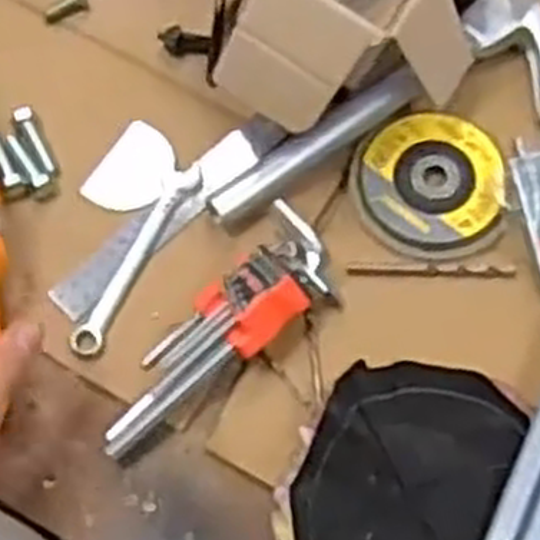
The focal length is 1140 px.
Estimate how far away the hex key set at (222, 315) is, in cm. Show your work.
Edge pixels: (313, 229), (116, 462)
Physical size across the view ≈ 17.3 cm
Size in pixels = √((313 − 116)² + (462 − 229)²) = 305 px
Distance from the camera = focal length × physical size / size in pixels = 1140 × 17.3 / 305 = 64.7 cm
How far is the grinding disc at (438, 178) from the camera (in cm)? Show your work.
Edge pixels: (349, 187), (507, 187)
Physical size across the view ≈ 9.5 cm
Size in pixels = 507 − 349 = 158 px
Distance from the camera = focal length × physical size / size in pixels = 1140 × 9.5 / 158 = 68.5 cm
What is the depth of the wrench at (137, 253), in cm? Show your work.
Edge pixels: (195, 163), (77, 357)
Physical size across the view ≈ 13.6 cm
Size in pixels = √((195 − 77)² + (357 − 163)²) = 227 px
Distance from the camera = focal length × physical size / size in pixels = 1140 × 13.6 / 227 = 68.3 cm
